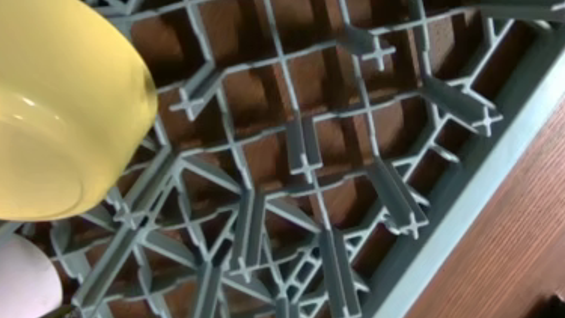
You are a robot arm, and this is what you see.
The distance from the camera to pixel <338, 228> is 30.2 centimeters.
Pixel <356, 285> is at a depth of 30.4 centimeters.
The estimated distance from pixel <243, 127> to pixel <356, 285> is 12.1 centimeters.
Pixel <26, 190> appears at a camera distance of 20.1 centimeters.
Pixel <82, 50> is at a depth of 18.1 centimeters.
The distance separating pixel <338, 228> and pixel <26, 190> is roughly 17.2 centimeters.
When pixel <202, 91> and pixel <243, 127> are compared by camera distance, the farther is pixel <243, 127>.
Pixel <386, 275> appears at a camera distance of 29.9 centimeters.
